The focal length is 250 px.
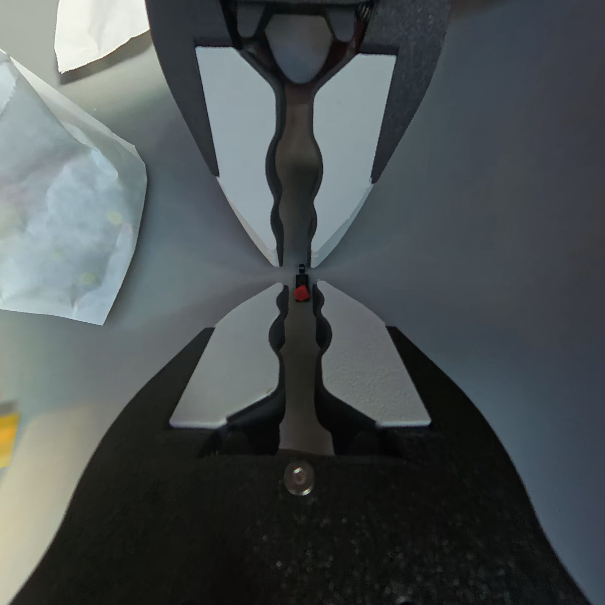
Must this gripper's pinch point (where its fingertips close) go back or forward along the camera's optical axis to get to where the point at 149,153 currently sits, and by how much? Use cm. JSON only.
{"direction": "forward", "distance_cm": 4.7}

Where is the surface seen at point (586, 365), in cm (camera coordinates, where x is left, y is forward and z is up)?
(-13.9, 12.4, -3.1)

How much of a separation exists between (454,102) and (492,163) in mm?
49

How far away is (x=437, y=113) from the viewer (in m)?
0.163

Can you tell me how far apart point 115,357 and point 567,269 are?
10.47 inches

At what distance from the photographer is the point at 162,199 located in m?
0.181

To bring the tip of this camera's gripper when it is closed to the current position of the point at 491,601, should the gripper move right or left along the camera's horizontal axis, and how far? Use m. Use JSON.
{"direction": "right", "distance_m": 0.028}

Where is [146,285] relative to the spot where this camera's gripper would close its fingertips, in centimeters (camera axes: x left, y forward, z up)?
(10.3, 2.5, 0.2)

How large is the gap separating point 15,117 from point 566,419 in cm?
28.4

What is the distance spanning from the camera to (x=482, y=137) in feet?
0.511

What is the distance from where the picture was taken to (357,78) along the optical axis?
8.7 centimetres

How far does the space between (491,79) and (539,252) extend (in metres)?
0.118

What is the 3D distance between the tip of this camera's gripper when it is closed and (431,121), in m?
0.137

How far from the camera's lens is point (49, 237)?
5.26 inches

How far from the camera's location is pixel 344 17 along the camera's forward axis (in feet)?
0.256

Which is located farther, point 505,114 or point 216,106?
point 505,114

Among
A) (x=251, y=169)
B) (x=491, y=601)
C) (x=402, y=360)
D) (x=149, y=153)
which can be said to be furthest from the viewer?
(x=149, y=153)

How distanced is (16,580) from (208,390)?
0.655 feet

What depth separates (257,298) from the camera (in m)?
0.112

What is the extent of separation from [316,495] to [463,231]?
155 mm

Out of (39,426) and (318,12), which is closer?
(318,12)

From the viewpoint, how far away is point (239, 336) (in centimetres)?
9.1

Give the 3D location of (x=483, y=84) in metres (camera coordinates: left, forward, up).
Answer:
(-0.116, 0.163, 0.140)

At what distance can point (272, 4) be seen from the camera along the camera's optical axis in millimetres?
78

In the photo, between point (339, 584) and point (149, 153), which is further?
point (149, 153)

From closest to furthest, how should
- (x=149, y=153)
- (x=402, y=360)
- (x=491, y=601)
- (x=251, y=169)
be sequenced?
(x=491, y=601), (x=402, y=360), (x=251, y=169), (x=149, y=153)

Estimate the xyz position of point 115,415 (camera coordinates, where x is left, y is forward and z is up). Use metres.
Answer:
(0.113, 0.154, -0.069)
